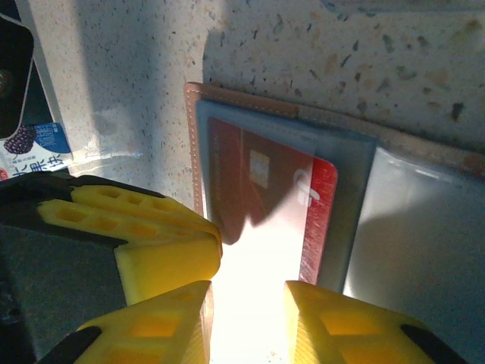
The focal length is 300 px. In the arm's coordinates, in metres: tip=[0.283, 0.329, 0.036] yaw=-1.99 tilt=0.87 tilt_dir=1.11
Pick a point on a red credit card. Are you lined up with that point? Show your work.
Red credit card: at (258, 178)
Where the gripper would land if lowered vertically: (288, 268)
Gap right in the picture ≈ -0.014 m
Gap up in the picture ≈ 0.030 m
Picture right, in the arm's axes = (cos(yaw), sin(yaw)) = (cos(-1.99), sin(-1.99)) = (-0.407, -0.913)
Picture up, in the arm's axes = (-sin(yaw), cos(yaw)) = (0.913, -0.407)
Move = gap right × picture right + gap up × picture up = -0.014 × (-0.407, -0.913) + 0.030 × (0.913, -0.407) = (0.033, 0.001) m
Target = tip + move = (0.283, 0.329) + (0.033, 0.001) = (0.316, 0.330) m
Length of the move = √(0.033² + 0.001²) = 0.033 m
Lined up (within 0.02 m)? 0.033 ≥ 0.02, so no
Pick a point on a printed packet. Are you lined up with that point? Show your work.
Printed packet: at (34, 148)
Where the gripper would land if lowered vertically: (288, 268)
Gap right in the picture ≈ -0.429 m
Gap up in the picture ≈ -0.047 m, after correcting for the viewing angle (in raw pixels, the point is above the landing spot)
Picture right, in the arm's axes = (cos(yaw), sin(yaw)) = (cos(-1.99), sin(-1.99)) = (-0.407, -0.913)
Picture up, in the arm's axes = (-sin(yaw), cos(yaw)) = (0.913, -0.407)
Move = gap right × picture right + gap up × picture up = -0.429 × (-0.407, -0.913) + (-0.047) × (0.913, -0.407) = (0.132, 0.411) m
Target = tip + move = (0.283, 0.329) + (0.132, 0.411) = (0.415, 0.740) m
Length of the move = √(0.132² + 0.411²) = 0.432 m
Lined up (within 0.02 m)? 0.432 ≥ 0.02, so no
